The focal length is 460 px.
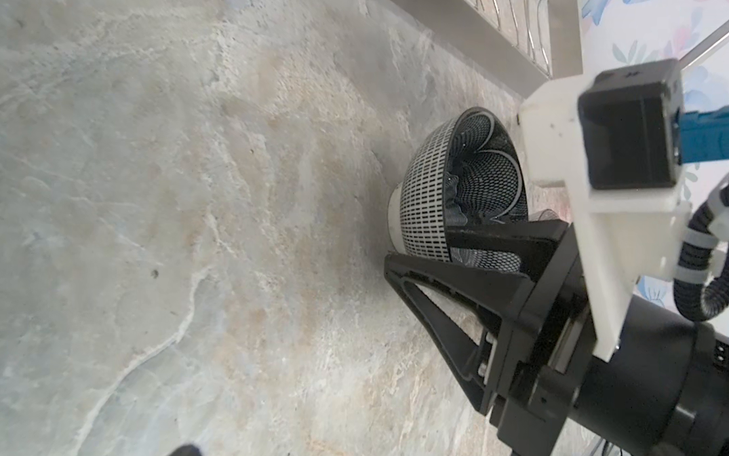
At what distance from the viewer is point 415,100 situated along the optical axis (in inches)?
12.11

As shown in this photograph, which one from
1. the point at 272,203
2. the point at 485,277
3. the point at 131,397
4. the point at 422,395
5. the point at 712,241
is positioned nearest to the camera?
the point at 712,241

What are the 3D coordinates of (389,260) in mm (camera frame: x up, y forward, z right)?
(-15, 227, 14)

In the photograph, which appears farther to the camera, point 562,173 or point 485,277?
point 485,277

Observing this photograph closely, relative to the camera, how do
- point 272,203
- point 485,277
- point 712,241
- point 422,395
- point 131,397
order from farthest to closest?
1. point 422,395
2. point 272,203
3. point 485,277
4. point 131,397
5. point 712,241

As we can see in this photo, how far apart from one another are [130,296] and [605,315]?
0.536 feet

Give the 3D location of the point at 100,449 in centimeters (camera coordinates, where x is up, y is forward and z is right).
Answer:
(-6.4, 15.8, -8.0)

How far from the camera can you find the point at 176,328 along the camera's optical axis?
7.00 inches

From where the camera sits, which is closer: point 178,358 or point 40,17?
point 40,17

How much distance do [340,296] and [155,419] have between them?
0.10 metres

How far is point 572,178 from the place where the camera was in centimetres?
13.6

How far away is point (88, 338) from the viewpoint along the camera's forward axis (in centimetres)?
15.7

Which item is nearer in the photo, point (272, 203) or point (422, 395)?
point (272, 203)

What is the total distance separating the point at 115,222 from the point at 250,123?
6.7 cm

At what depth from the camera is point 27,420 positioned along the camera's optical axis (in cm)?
14.5

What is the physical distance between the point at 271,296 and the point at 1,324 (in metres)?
0.09

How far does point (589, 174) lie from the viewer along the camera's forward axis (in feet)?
0.43

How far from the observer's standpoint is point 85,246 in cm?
15.8

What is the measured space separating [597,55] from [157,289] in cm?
83.8

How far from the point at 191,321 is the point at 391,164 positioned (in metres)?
0.15

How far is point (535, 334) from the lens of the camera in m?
0.17

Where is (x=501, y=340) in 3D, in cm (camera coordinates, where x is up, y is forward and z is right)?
(-4.2, 17.7, 5.5)

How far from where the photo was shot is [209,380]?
0.611ft
